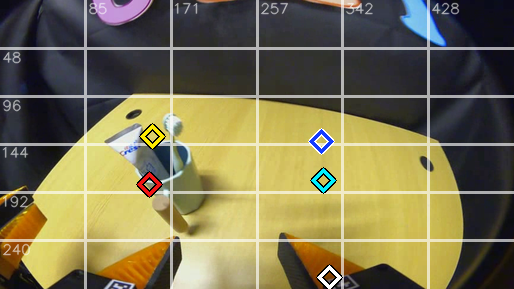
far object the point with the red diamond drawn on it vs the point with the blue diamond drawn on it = the point with the blue diamond drawn on it
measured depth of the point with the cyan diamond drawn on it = 30 cm
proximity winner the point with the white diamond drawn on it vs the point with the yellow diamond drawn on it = the point with the white diamond drawn on it
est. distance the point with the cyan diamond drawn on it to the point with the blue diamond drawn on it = 11 cm
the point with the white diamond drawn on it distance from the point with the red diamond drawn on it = 20 cm
